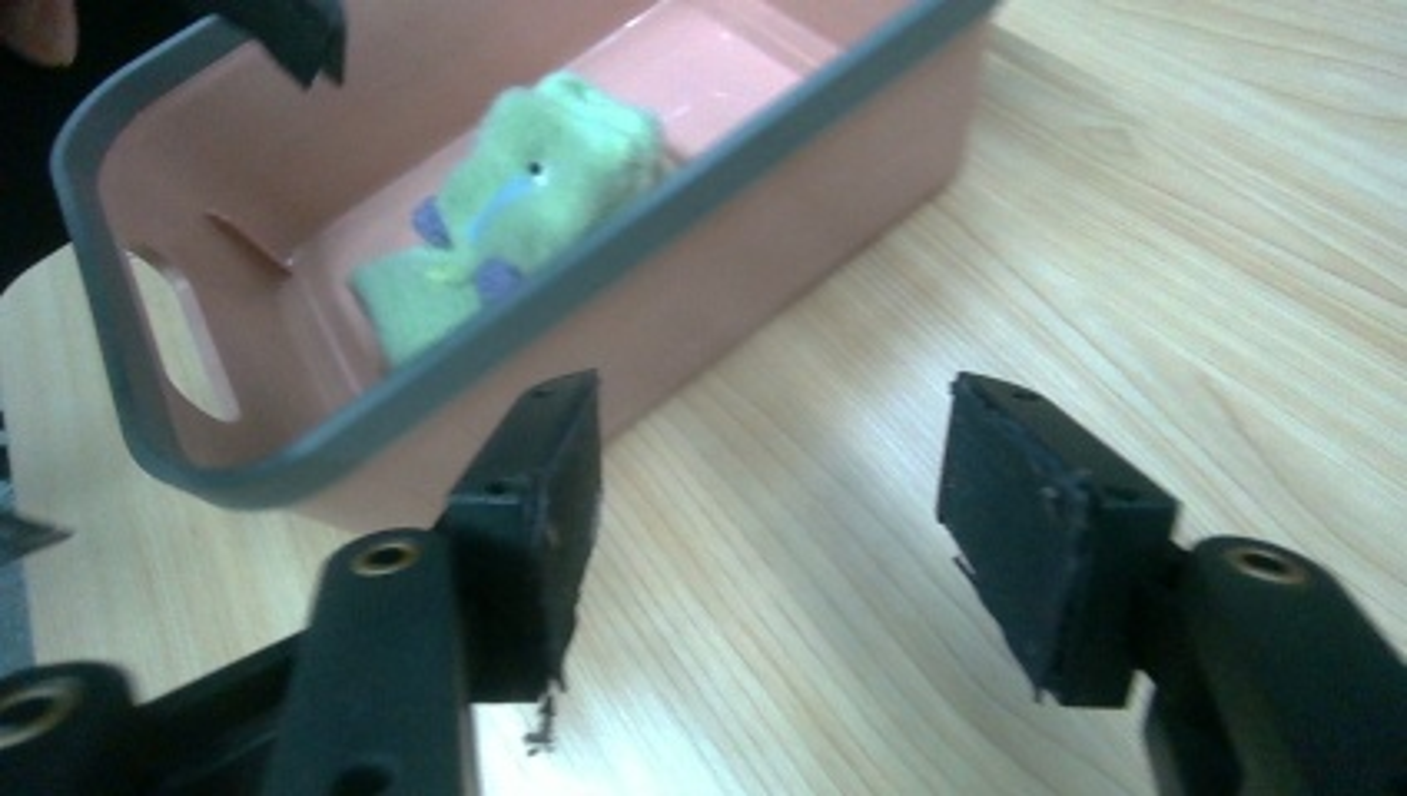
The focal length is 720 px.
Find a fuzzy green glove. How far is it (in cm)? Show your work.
Pixel: (565, 157)
Endpoints: (363, 307), (624, 102)
Size in pixels = sqrt((624 - 363)^2 + (307 - 102)^2) = 332 px
Actual size ≈ 10.8 cm
Distance from the camera = focal length * actual size / size in pixels = 720 * 10.8 / 332 = 23.4 cm
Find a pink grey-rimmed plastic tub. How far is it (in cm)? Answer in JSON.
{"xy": [240, 177], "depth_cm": 28.0}
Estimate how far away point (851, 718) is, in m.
0.186
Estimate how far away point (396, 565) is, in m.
0.068
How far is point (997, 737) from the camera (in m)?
0.177
